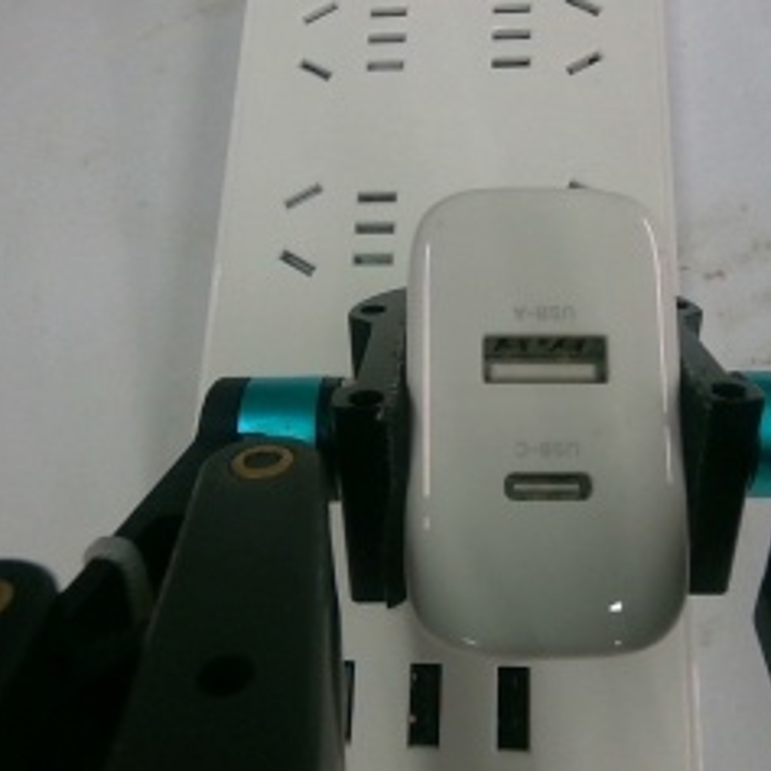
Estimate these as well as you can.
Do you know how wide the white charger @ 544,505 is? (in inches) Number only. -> 1.3
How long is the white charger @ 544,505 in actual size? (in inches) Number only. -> 2.3
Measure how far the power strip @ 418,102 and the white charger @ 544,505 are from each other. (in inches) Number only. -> 3.6
